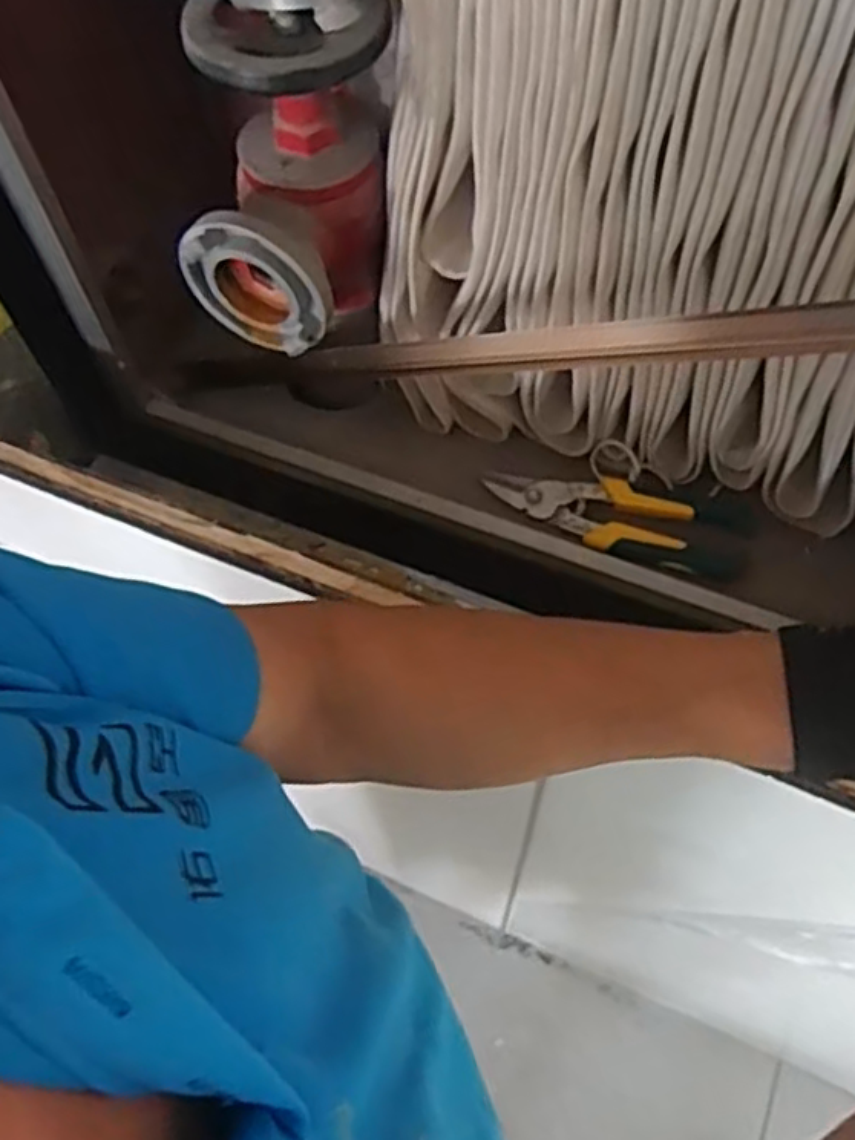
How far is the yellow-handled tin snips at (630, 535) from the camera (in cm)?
70.4
